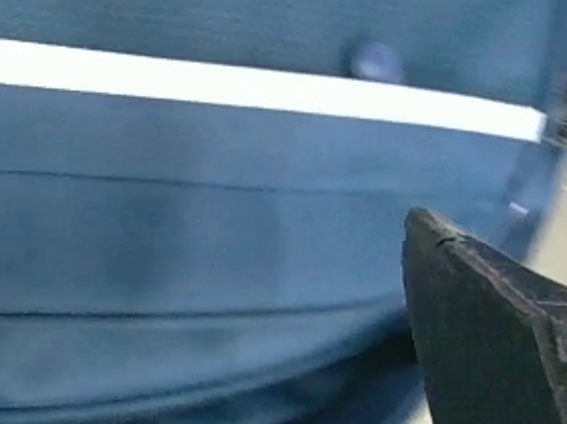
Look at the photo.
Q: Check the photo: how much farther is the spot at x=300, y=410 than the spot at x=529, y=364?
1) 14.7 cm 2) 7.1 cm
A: 1)
